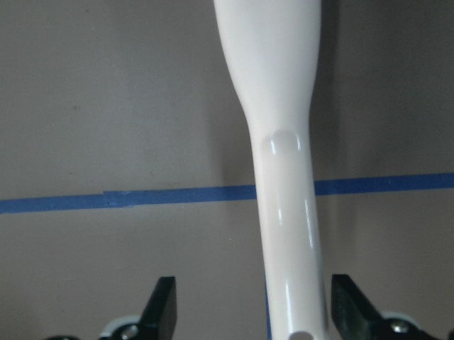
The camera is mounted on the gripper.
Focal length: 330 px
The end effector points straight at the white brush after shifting 0.00 m right and 0.11 m up.
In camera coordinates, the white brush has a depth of 0.12 m.
